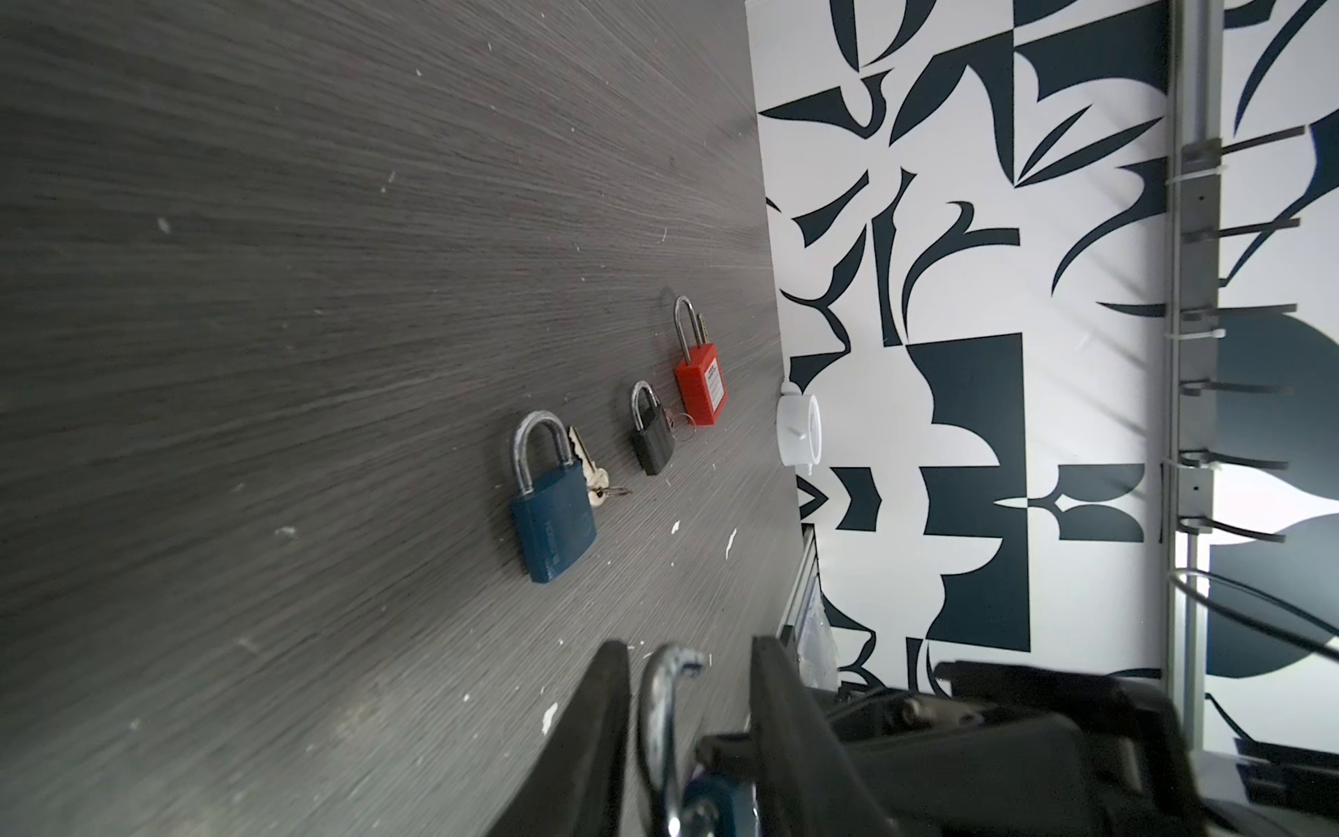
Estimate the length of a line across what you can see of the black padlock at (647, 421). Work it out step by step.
True size: about 5.1 cm
Edges: (636, 384), (661, 469)
Size in the image = sqrt((661 - 636)^2 + (469 - 384)^2) = 89 px
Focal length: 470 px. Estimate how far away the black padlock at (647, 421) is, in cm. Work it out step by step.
Depth = focal length * true size / size in the image = 470 * 5.1 / 89 = 26.9 cm
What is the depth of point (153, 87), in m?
0.103
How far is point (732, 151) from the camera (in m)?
0.495
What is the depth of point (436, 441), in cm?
16.0
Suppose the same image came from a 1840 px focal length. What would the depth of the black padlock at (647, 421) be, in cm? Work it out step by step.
Depth = focal length * true size / size in the image = 1840 * 5.1 / 89 = 105.4 cm
